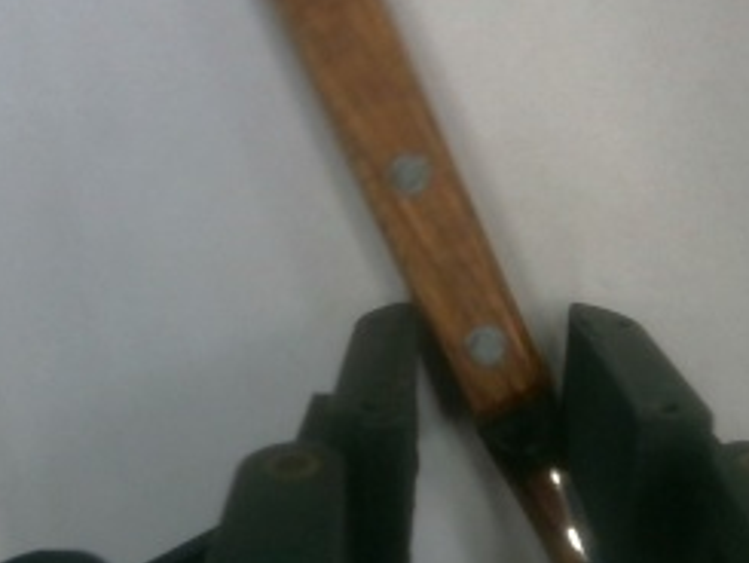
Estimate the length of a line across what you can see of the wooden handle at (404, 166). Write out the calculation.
True span ≈ 1.4 cm
Endpoints: (360, 187), (444, 148)
Span in pixels = √((444 − 360)² + (187 − 148)²) = 93 px
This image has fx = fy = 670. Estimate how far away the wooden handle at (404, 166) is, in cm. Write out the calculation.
Depth = focal length × true span ÷ span in pixels = 670 × 1.4 ÷ 93 = 10.1 cm
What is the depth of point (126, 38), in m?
0.11
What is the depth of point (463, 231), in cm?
10.5
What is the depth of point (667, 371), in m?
0.08
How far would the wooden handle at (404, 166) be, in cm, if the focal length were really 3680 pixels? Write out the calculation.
Depth = focal length × true span ÷ span in pixels = 3680 × 1.4 ÷ 93 = 55.4 cm
